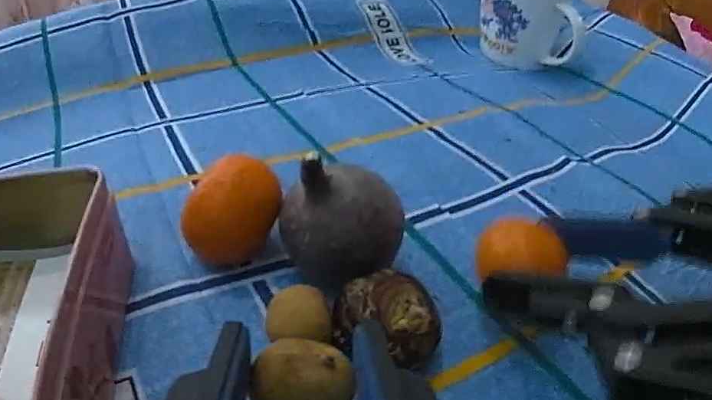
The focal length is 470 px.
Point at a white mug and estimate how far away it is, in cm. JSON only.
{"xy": [526, 10], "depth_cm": 36.7}
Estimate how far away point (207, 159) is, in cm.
26.7
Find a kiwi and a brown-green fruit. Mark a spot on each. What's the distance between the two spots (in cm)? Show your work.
Kiwi: at (300, 307), depth ≈ 15.5 cm
Brown-green fruit: at (304, 383), depth ≈ 11.6 cm
Difference across the image ≈ 1.3 cm
Depth difference = 15.5 - 11.6 = 3.9 cm
Distance = √(difference across the image² + depth difference²) = √(1.3² + 3.9²) = 4.1 cm
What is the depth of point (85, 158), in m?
0.275
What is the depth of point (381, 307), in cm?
15.0
